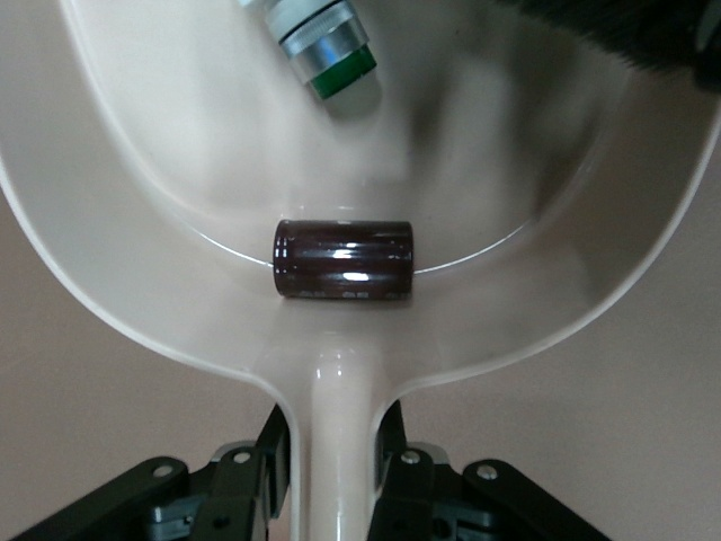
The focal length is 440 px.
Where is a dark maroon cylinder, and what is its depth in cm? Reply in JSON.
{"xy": [344, 262], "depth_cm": 16.9}
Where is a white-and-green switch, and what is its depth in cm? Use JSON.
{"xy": [327, 52], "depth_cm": 15.1}
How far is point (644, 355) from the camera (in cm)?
20.2
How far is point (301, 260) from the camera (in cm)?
16.8
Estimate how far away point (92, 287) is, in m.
0.137
